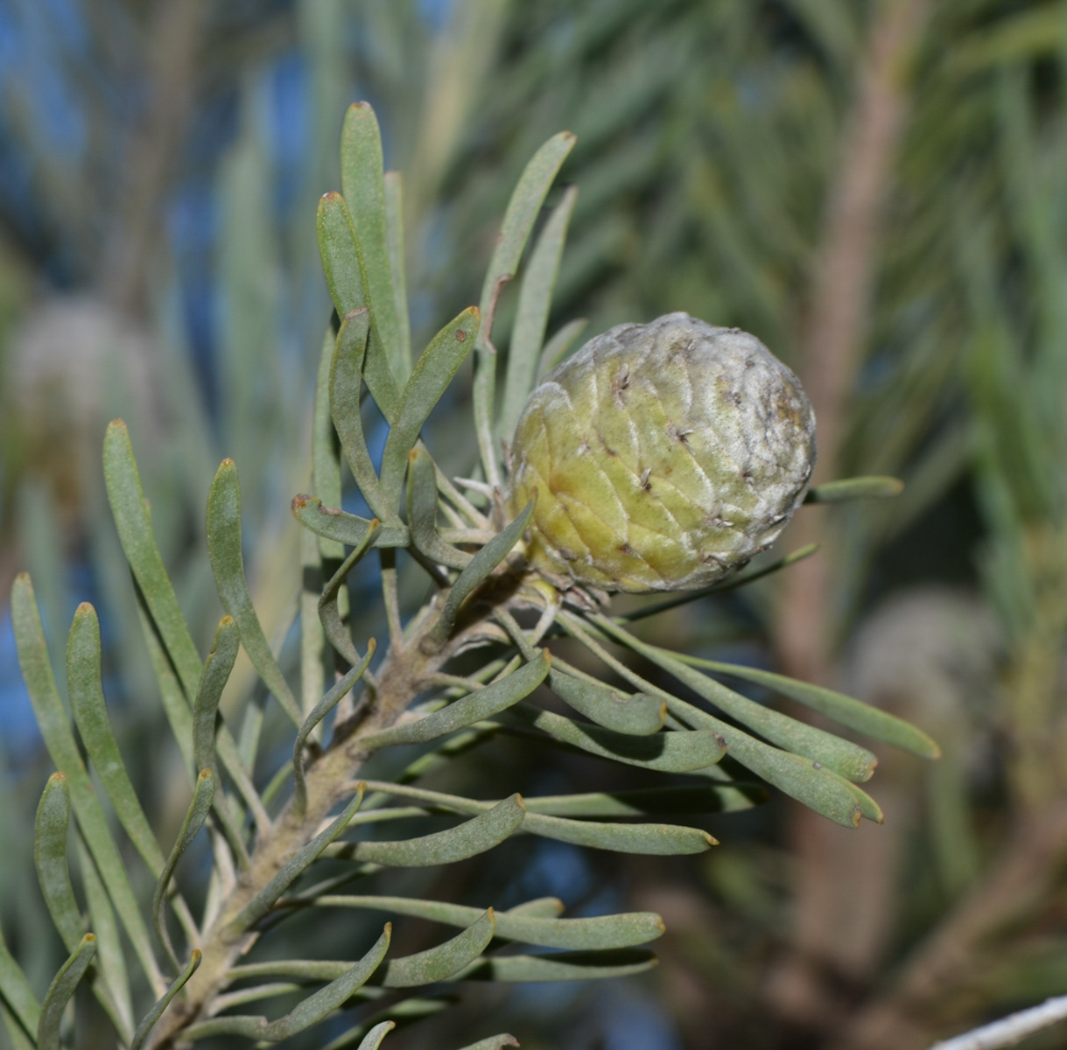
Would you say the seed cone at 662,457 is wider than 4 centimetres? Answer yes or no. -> No.
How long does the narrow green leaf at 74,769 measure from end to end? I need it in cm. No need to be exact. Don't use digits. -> Three centimetres.
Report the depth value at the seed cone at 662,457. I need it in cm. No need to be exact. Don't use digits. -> Eleven centimetres.
